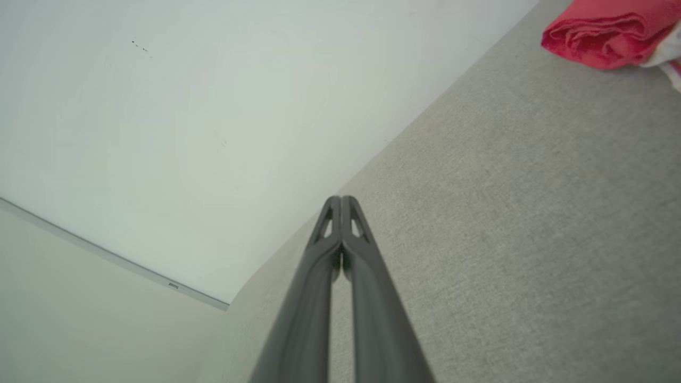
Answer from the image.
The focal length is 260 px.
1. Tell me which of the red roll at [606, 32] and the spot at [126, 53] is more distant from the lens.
I think the spot at [126, 53].
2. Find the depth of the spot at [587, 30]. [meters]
0.182 m.
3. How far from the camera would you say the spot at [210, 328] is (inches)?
Roughly 41.3 in from the viewpoint.
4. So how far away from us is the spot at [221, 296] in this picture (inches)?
Roughly 43.1 in.
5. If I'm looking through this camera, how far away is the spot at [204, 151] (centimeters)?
I'd estimate 69.7 cm.
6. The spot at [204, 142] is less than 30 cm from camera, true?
No.
